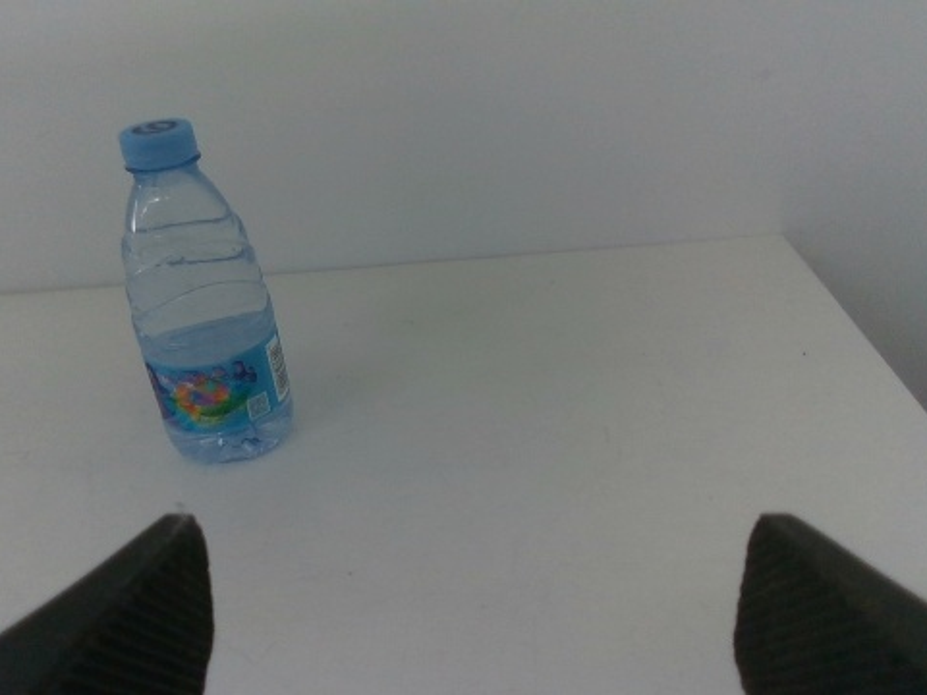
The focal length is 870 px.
How far must the end effector move forward until its tips are level with the bottle in millimeters? Leave out the unit. 290
to reach the bottle do the jaws go right? no
